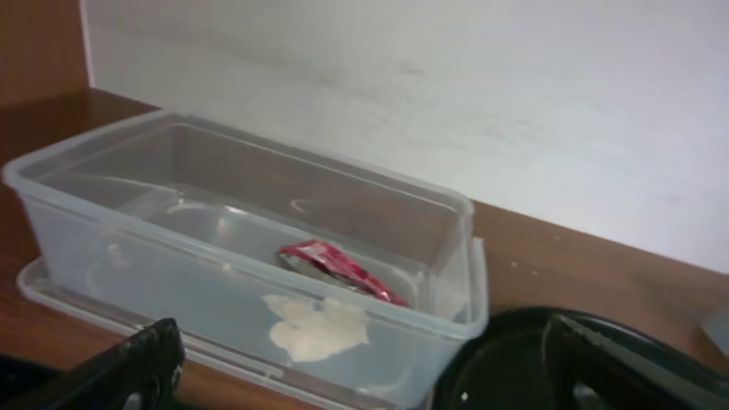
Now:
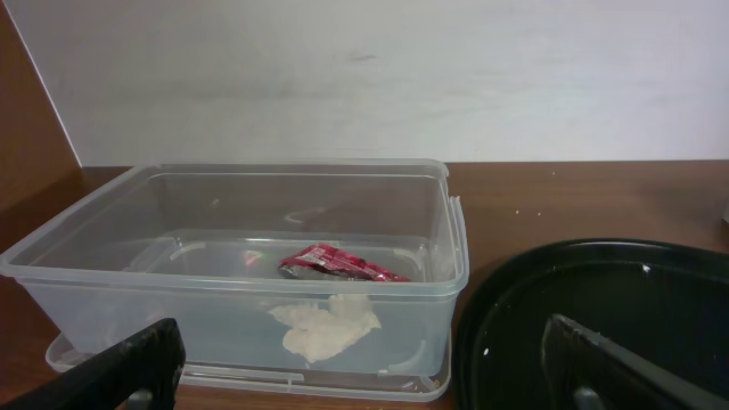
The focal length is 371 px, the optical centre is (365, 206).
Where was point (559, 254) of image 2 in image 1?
[550, 319]
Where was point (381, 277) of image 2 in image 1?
[383, 295]
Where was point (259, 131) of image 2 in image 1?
[285, 109]
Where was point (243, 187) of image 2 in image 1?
[263, 162]
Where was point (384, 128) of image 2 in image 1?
[408, 144]
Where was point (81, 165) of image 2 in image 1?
[92, 86]
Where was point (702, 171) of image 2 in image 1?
[691, 275]
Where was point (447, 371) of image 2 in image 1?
[425, 408]
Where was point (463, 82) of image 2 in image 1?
[497, 124]
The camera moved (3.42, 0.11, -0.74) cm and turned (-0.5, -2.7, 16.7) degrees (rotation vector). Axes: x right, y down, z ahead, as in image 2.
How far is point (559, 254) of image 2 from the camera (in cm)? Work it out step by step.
Same point in image 1: (550, 319)
Lens distortion: small
Without the rotation = (550, 319) rotated by (0.5, 2.7, -16.7) degrees = (597, 257)
Shift in x = 597 − 559 = 38 px
Pixels from centre = 597 − 365 = 232 px
Depth = (focal length × move right − pixels from centre × move ahead) / shift = (371 × 3.42 − 232 × (-0.74)) / 38 = (1268.82 − (-171.68)) / 38 = 1440.5 / 38 = 37.9 cm
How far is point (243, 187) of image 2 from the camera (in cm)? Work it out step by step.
Same point in image 1: (263, 162)
Lens distortion: small
Without the rotation = (263, 162) rotated by (0.5, 2.7, -16.7) degrees = (273, 188)
Shift in x = 273 − 243 = 30 px
Pixels from centre = 273 − 365 = -92 px
Depth = (focal length × move right − pixels from centre × move ahead) / shift = (371 × 3.42 − (-92) × (-0.74)) / 30 = (1268.82 − 68.08) / 30 = 1200.74 / 30 = 40.0 cm
